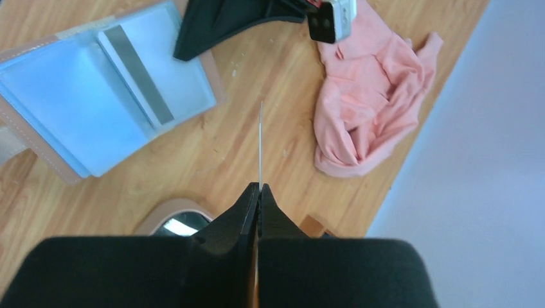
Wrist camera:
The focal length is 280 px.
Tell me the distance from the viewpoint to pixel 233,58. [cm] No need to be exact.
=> About 35 cm.
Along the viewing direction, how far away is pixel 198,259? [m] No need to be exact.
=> I'd say 0.04 m.
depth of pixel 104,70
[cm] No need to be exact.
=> About 21 cm.
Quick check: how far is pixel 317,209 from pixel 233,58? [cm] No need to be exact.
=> Around 32 cm.
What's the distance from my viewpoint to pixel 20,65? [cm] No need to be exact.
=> Maybe 18 cm.
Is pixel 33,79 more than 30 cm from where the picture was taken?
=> Nope.
